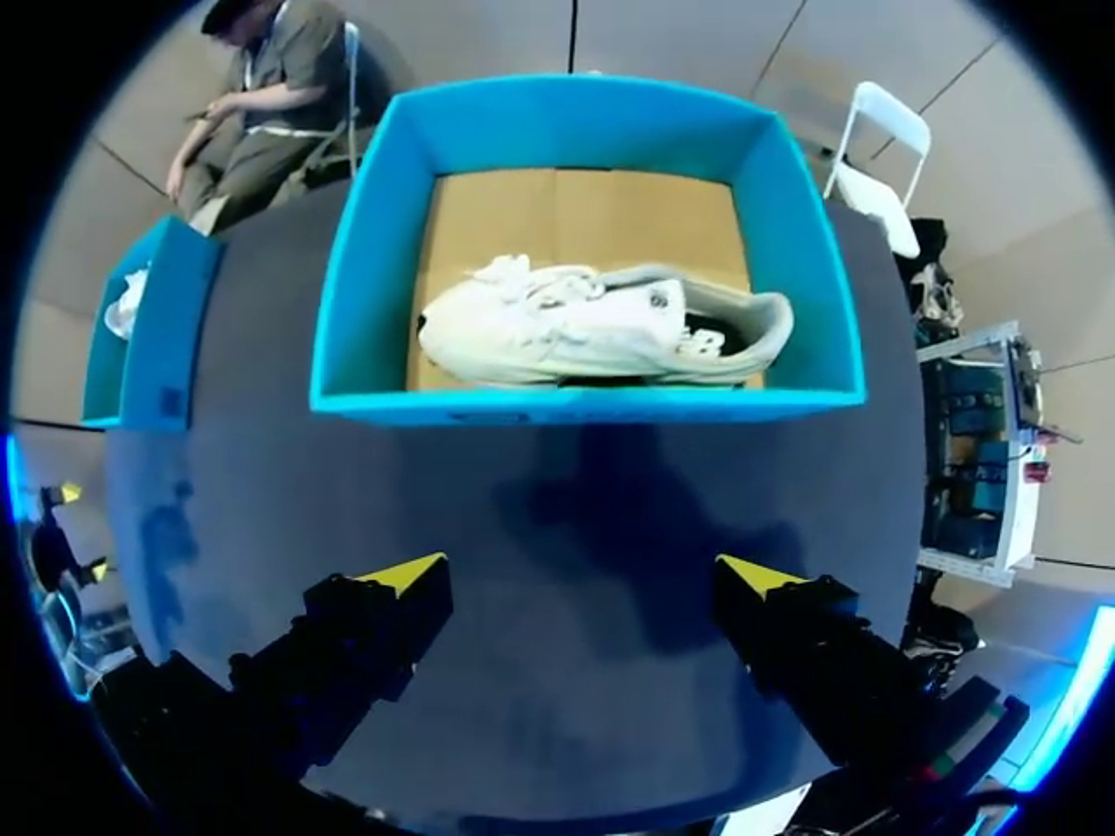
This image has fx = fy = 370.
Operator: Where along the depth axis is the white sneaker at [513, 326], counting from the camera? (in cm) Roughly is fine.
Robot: About 25 cm.
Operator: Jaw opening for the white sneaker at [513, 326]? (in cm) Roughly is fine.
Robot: The white sneaker at [513, 326]: about 7 cm.
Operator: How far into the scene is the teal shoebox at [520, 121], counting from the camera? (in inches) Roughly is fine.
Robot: Somewhere near 10 in.
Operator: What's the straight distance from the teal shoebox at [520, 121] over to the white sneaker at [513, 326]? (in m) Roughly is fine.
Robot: approx 0.23 m
